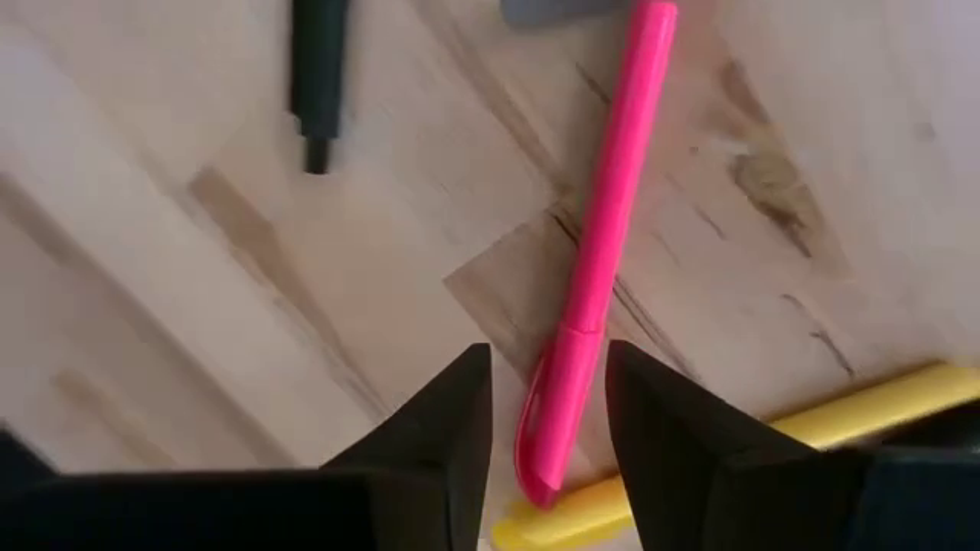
After a 40 millimetres push forward along its pointing axis, is the end effector still shy of the pink pen at (567, 369)? True or false?
False
Operator question: how far should I jog the arm left/right and up/down to center on the pink pen at (567, 369)? (in millimetres)
right by 8; down by 14
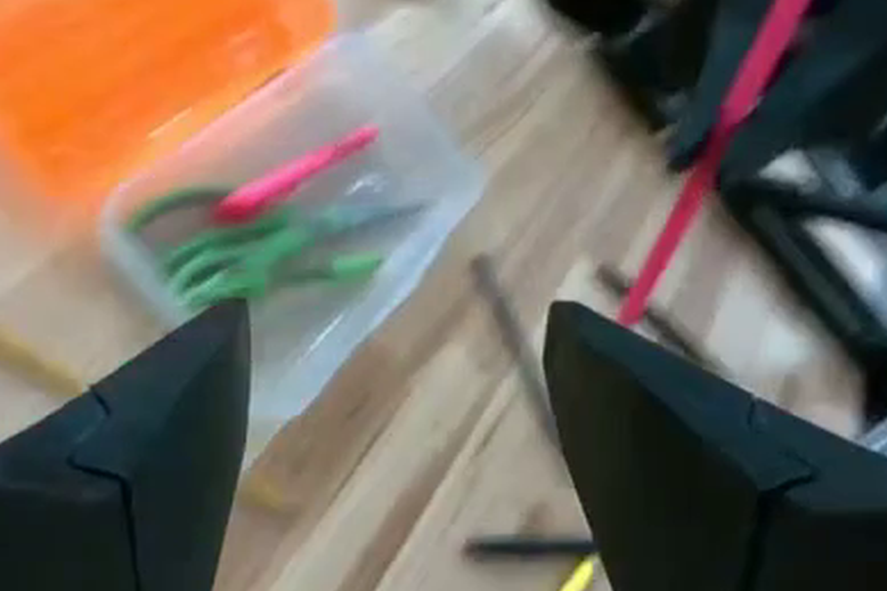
After a 600 millimetres push forward along its pointing axis, is the end effector still shy of the pink pen at (270, 190)? True or false?
False
